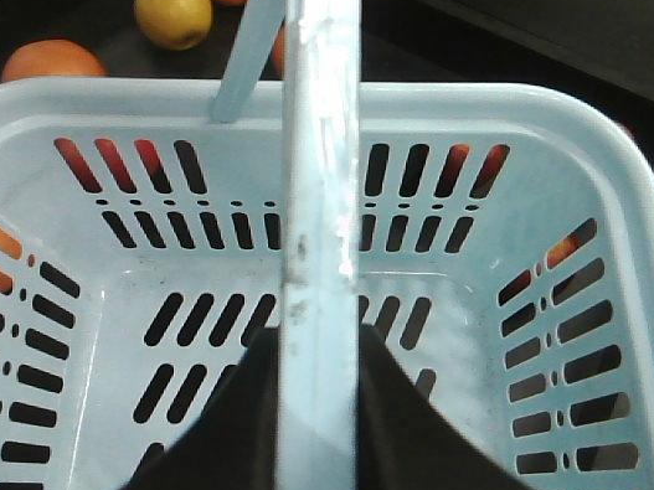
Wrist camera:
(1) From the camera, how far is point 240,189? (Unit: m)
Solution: 0.283
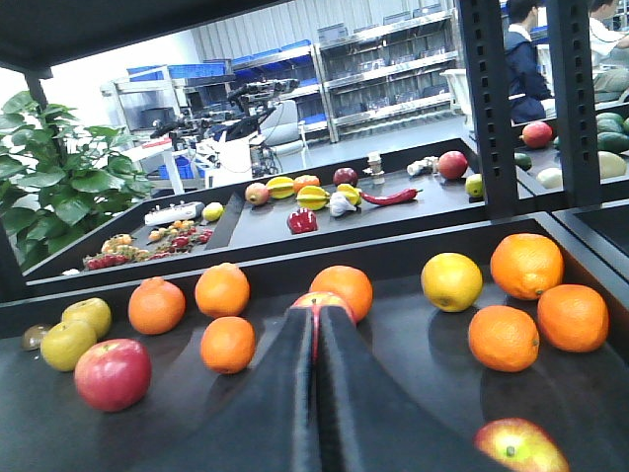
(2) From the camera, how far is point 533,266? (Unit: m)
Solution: 0.643
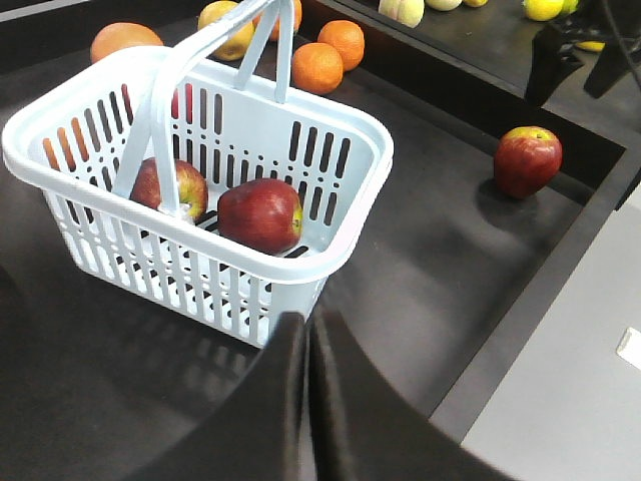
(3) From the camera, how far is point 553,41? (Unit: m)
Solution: 0.461
